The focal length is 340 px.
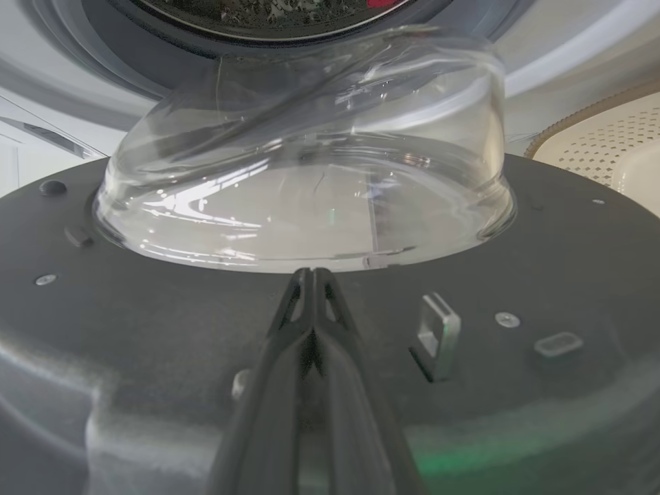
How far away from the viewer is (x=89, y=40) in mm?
186

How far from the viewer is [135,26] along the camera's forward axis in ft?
0.710

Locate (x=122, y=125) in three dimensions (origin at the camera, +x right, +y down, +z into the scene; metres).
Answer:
(-0.192, -0.113, 0.295)

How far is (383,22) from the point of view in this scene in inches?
13.09

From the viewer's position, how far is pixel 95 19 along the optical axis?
17.6 cm

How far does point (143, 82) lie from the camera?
24.2cm

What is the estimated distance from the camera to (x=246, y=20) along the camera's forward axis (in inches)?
12.06

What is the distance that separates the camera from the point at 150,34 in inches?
9.17

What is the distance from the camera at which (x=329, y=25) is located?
1.119ft

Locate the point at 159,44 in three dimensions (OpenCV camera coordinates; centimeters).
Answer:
(-12.9, -15.5, 24.4)

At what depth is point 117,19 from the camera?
0.651 feet

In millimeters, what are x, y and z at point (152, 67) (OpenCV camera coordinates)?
(-132, -135, 240)
